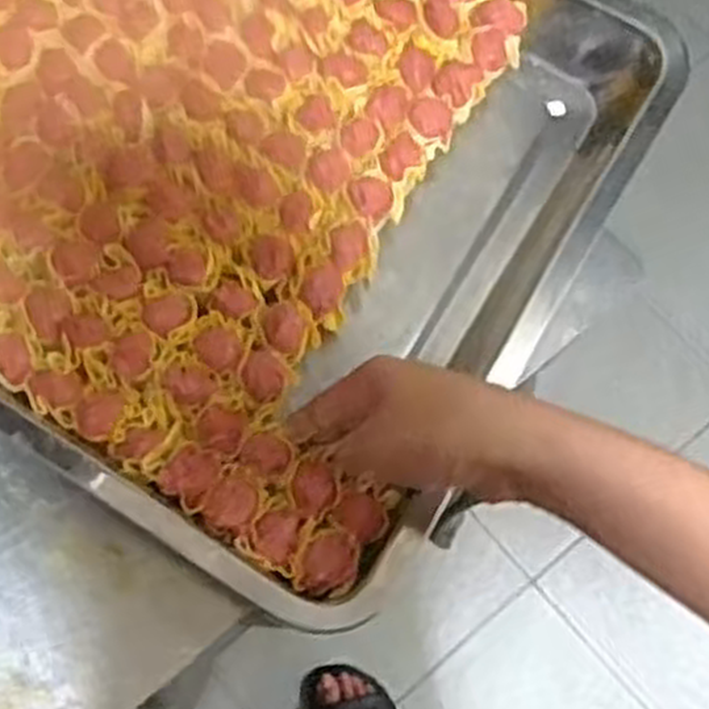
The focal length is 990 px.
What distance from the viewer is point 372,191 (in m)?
0.543

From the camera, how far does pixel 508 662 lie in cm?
127.5

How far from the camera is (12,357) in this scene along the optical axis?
490 millimetres

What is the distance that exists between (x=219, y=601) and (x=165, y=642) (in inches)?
1.32

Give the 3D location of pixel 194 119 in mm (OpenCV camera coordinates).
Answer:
(-90, -132, 544)

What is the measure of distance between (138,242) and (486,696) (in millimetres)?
938

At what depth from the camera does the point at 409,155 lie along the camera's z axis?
554 mm

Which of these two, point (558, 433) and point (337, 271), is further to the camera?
point (337, 271)

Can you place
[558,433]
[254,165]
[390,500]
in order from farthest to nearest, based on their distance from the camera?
[254,165] → [390,500] → [558,433]

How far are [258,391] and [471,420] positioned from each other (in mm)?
136

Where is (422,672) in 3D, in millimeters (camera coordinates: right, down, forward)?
(80, 399, 1276)

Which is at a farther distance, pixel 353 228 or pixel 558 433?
pixel 353 228

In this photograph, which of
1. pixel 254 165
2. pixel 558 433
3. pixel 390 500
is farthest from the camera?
pixel 254 165

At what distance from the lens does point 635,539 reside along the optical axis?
0.389 metres

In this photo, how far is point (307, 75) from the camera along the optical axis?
0.561 metres

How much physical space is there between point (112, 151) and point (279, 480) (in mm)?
203

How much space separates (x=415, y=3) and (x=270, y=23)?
0.085 m

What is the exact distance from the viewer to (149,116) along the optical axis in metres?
0.541

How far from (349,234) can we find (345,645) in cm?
85.4

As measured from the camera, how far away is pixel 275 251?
52.7 centimetres

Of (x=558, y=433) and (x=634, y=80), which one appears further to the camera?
(x=634, y=80)

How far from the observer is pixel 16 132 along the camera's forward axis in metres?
0.529

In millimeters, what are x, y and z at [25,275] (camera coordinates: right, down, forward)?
(-174, -42, 505)
